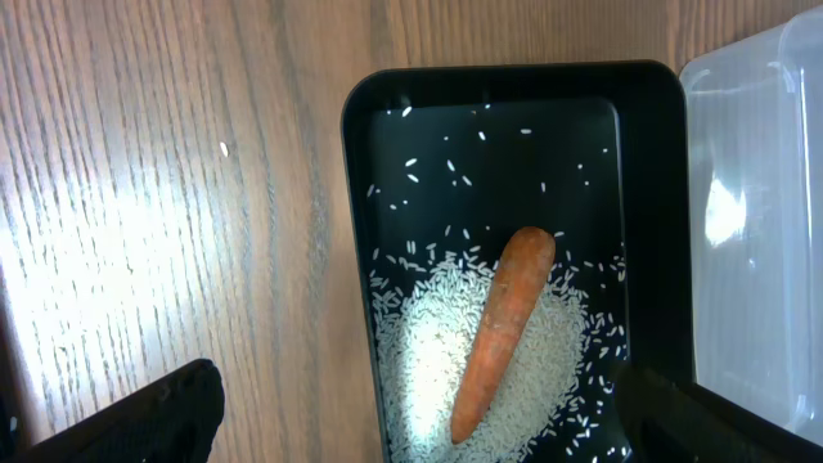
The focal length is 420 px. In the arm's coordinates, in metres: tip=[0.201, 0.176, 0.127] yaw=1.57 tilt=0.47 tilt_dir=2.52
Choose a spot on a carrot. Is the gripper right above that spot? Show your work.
Carrot: pixel (527, 259)
Spot straight below the gripper: (340, 273)
Gap right in the picture ≈ 0.095 m
Gap up in the picture ≈ 0.010 m
Picture right, in the arm's axes = (cos(yaw), sin(yaw)) = (cos(1.57), sin(1.57)) = (0.001, 1.000)
Picture up, in the arm's axes = (-sin(yaw), cos(yaw)) = (-1.000, 0.001)
Move = gap right · picture right + gap up · picture up = 0.095 · (0.001, 1.000) + 0.010 · (-1.000, 0.001) = (-0.010, 0.095) m
New position = tip + move = (0.201, 0.176) + (-0.010, 0.095) = (0.191, 0.271) m
Length of the move = √((-0.010)² + 0.095²) = 0.096 m
Lined up (within 0.02 m)? 0.096 ≥ 0.02, so no
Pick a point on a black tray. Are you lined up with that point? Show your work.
Black tray: pixel (601, 111)
Spot straight below the gripper: (340, 273)
Gap right in the picture ≈ 0.158 m
Gap up in the picture ≈ 0.096 m
Picture right, in the arm's axes = (cos(yaw), sin(yaw)) = (cos(1.57), sin(1.57)) = (0.001, 1.000)
Picture up, in the arm's axes = (-sin(yaw), cos(yaw)) = (-1.000, 0.001)
Move = gap right · picture right + gap up · picture up = 0.158 · (0.001, 1.000) + 0.096 · (-1.000, 0.001) = (-0.096, 0.158) m
New position = tip + move = (0.201, 0.176) + (-0.096, 0.158) = (0.105, 0.334) m
Length of the move = √((-0.096)² + 0.158²) = 0.185 m
Lined up (within 0.02 m)? 0.185 ≥ 0.02, so no
